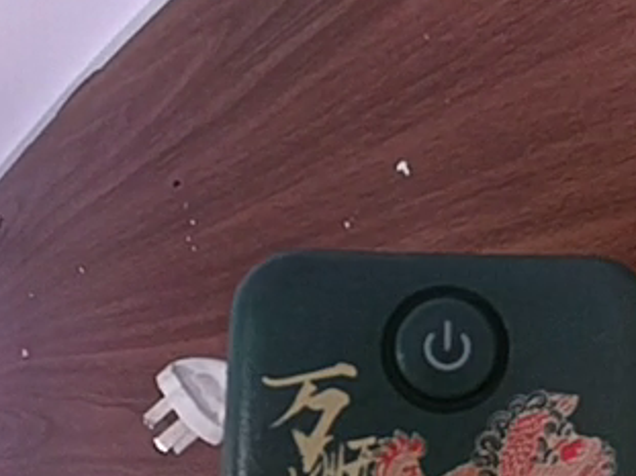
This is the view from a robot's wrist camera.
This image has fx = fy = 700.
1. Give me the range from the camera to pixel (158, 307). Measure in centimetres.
I'd estimate 35.7 cm.
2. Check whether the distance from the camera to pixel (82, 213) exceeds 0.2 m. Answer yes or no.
Yes.
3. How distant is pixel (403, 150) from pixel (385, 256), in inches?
They're about 6.0 in apart.
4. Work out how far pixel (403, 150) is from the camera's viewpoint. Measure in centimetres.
Roughly 23.6 cm from the viewpoint.
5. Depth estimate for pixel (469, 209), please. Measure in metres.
The depth is 0.212 m.
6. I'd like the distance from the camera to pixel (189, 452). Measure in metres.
Pixel (189, 452) sits about 0.325 m away.
